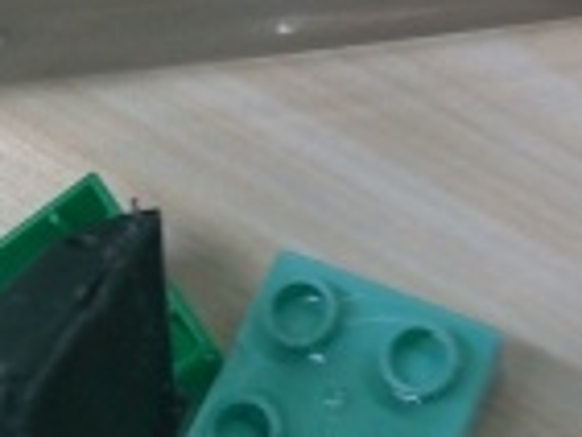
Question: What's the camera's distance to the spot at x=303, y=187? Measure in inches.
Answer: Somewhere near 5.7 in.

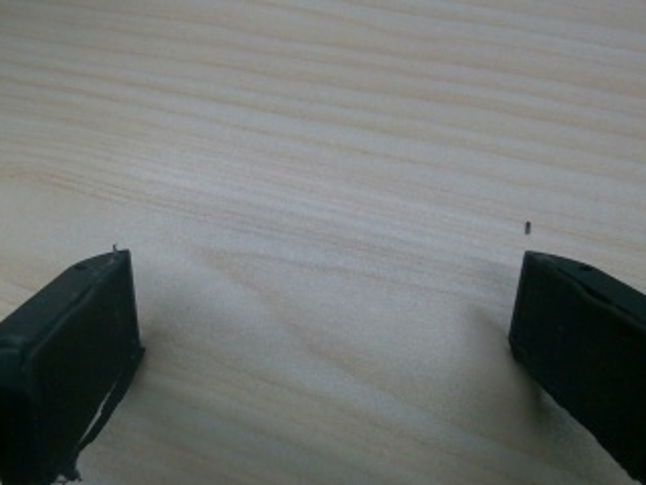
Question: What's the camera's distance to the spot at x=334, y=372? Measure in inches.
Answer: Somewhere near 3.8 in.

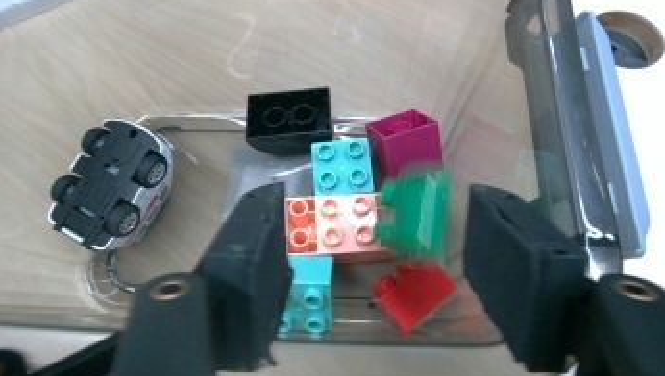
Question: What's the camera's distance to the spot at x=241, y=66? Measure in inches.
Answer: Somewhere near 11.2 in.

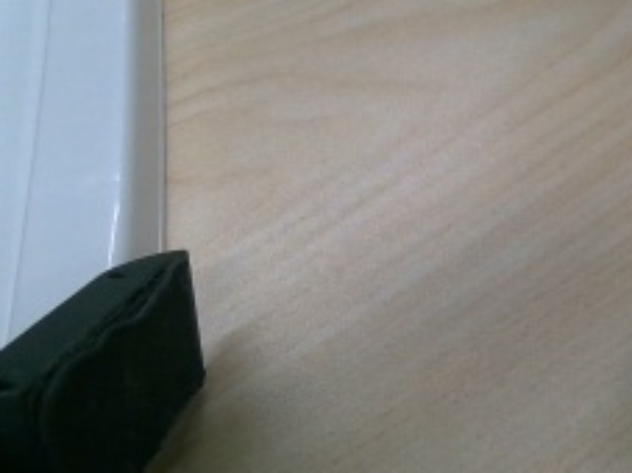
Question: What's the camera's distance to the spot at x=466, y=279? Measure in inches.
Answer: Somewhere near 4.3 in.

